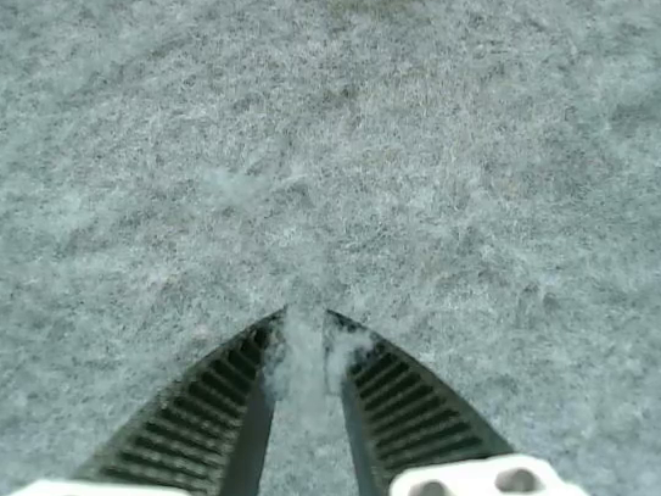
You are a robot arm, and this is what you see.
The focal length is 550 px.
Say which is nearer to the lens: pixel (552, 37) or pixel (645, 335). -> Pixel (645, 335).
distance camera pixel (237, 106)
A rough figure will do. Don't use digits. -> One hundred eighty-four millimetres.
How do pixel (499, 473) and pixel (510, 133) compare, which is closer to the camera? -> Pixel (499, 473).
